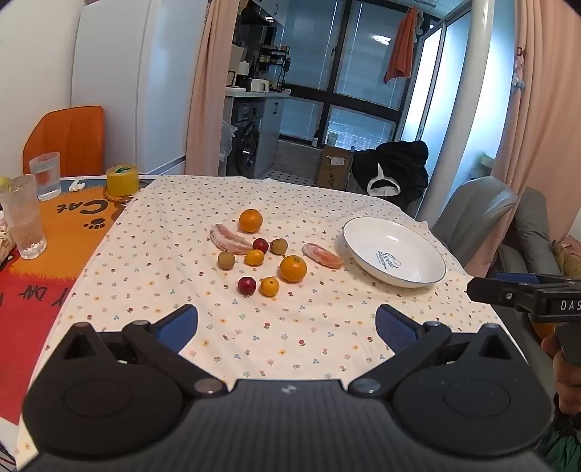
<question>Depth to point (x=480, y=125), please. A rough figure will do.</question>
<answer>110cm</answer>
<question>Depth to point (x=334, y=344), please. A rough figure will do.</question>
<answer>31cm</answer>
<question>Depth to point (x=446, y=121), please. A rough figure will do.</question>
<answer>129cm</answer>
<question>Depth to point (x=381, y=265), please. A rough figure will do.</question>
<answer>47cm</answer>
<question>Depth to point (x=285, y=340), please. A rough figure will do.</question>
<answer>30cm</answer>
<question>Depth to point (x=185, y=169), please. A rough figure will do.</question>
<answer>130cm</answer>
